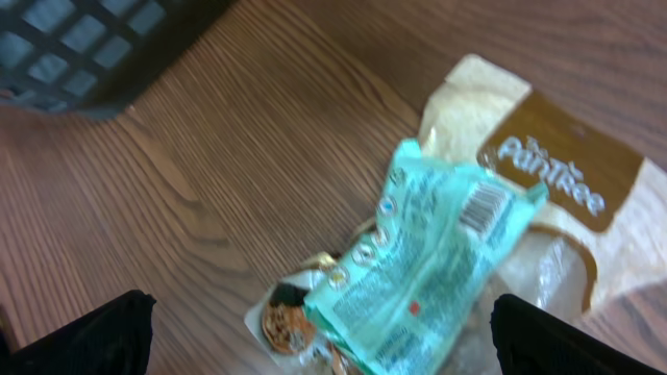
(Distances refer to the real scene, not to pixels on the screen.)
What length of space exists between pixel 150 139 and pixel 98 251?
0.102 metres

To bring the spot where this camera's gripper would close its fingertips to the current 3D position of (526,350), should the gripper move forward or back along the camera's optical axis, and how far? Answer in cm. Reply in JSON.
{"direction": "back", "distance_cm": 1.7}

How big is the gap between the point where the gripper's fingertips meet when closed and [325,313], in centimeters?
9.2

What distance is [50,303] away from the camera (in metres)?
0.278

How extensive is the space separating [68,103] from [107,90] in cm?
2.9

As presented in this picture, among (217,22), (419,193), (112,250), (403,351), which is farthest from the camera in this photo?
(217,22)

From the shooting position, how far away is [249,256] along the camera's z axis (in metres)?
0.240

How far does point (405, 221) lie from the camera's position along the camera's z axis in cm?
18.3

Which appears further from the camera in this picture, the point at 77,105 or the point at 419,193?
the point at 77,105

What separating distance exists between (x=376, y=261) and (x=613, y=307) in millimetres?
130

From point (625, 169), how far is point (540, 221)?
0.059 metres

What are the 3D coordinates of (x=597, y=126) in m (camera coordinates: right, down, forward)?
(0.161, -0.036, 0.202)

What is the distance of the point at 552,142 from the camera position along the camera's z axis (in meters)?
0.177

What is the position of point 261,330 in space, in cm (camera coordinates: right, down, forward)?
(-3.8, 7.9, 18.5)

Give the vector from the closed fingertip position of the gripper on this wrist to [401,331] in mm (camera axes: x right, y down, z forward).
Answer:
(34, 34, 64)

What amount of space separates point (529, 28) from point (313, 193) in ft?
0.604

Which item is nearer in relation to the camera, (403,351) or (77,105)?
(403,351)

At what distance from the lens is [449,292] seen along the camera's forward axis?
15.4cm

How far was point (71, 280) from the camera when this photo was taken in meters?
0.277

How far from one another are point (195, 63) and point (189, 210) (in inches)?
5.11

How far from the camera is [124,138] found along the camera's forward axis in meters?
0.295

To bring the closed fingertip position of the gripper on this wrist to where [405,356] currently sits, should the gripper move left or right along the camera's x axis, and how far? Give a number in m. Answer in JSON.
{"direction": "right", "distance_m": 0.034}

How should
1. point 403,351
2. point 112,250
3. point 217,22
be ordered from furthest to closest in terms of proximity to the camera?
point 217,22 > point 112,250 > point 403,351

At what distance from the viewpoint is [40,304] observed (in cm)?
28.1

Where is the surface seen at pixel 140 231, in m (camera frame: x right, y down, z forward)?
(-0.153, 0.037, 0.270)

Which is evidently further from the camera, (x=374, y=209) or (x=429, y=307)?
(x=374, y=209)

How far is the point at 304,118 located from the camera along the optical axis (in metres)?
0.253
